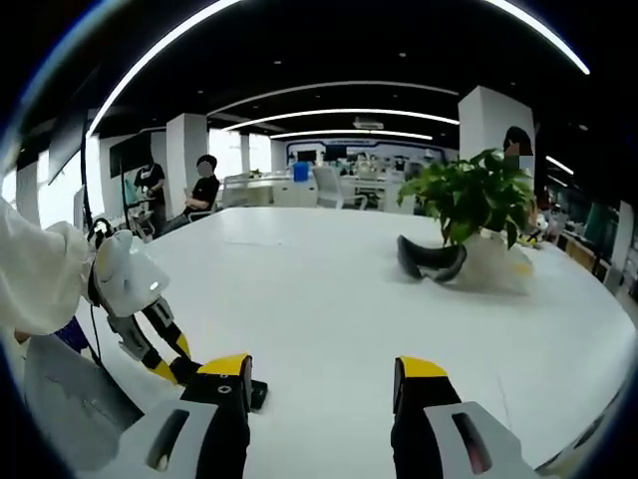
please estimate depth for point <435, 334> The depth is 29.3 cm.
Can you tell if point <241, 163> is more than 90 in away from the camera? Yes.
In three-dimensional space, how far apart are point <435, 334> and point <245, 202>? Around 288.3 cm, point to point.
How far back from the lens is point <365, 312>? Estimated at 36.0 cm.
